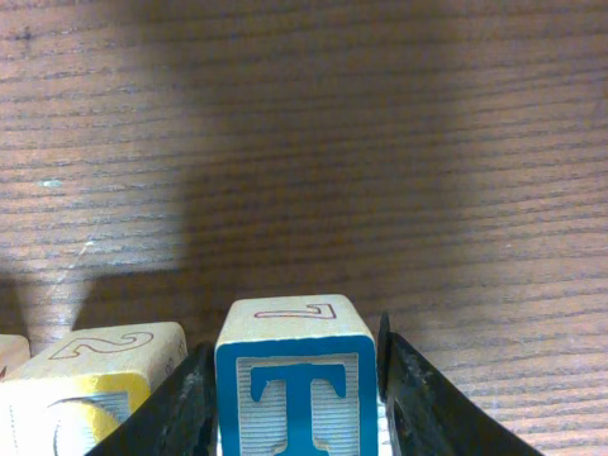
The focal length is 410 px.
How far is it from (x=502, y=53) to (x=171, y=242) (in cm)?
9.5

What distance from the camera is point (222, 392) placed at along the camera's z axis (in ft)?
0.247

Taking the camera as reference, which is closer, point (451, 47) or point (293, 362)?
point (293, 362)

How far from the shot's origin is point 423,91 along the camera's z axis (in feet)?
0.338

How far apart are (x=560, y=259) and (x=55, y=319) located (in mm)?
131

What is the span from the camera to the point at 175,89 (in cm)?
9.9

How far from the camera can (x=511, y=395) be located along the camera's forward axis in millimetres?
111

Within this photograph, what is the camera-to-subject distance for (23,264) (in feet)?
0.330

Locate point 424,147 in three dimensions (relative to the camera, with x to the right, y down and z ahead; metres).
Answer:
(0.030, -0.020, 0.104)

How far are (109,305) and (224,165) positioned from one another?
0.046 m

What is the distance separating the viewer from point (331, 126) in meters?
0.102

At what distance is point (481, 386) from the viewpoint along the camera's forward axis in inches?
4.33

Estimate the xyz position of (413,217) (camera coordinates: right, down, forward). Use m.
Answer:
(0.028, -0.003, 0.105)

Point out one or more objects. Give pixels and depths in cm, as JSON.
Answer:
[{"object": "yellow block", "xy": [94, 381], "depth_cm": 7.4}]

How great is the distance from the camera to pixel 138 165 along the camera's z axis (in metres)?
0.100

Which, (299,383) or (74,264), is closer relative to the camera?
(299,383)
